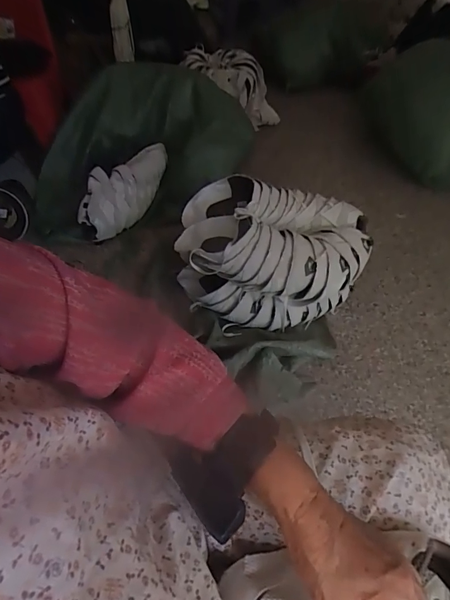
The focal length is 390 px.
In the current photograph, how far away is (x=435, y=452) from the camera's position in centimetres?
40.8

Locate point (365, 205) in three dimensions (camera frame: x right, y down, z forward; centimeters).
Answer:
(54.3, -36.4, 150.9)

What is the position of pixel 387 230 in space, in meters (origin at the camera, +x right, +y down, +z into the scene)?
(0.577, -0.246, 1.389)

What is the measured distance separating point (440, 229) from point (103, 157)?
130.5 cm

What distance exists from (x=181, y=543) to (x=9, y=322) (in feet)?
0.722

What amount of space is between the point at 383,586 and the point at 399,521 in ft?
0.388

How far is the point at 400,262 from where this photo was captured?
1.271 metres

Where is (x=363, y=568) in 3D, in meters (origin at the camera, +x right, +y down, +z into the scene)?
(0.094, 0.182, 0.266)

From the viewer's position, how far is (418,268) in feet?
4.080

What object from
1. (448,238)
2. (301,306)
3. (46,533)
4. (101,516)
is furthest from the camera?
(448,238)

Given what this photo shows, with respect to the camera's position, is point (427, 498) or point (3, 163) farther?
point (3, 163)

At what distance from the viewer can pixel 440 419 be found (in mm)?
903

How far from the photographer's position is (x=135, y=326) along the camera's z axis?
0.334m

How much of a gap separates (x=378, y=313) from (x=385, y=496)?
819mm

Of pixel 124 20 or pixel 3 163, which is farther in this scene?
pixel 124 20

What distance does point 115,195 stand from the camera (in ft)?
4.212

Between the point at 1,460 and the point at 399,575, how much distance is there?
0.851 ft

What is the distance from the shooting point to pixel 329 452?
15.15 inches

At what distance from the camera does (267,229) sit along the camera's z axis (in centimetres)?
91.2

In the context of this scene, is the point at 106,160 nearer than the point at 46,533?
No

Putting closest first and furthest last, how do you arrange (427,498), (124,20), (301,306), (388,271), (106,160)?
(427,498) → (301,306) → (388,271) → (106,160) → (124,20)

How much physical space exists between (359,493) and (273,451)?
0.402 feet

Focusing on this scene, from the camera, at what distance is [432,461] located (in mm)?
397
